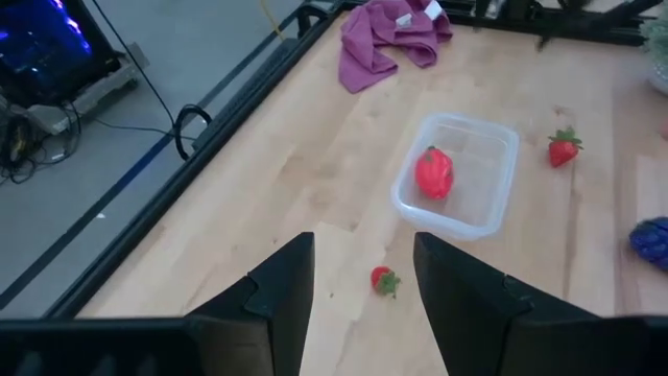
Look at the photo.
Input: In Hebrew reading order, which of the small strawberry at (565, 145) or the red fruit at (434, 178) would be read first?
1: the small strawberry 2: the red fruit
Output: 1
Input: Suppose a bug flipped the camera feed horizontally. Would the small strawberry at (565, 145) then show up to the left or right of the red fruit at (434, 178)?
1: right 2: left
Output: 2
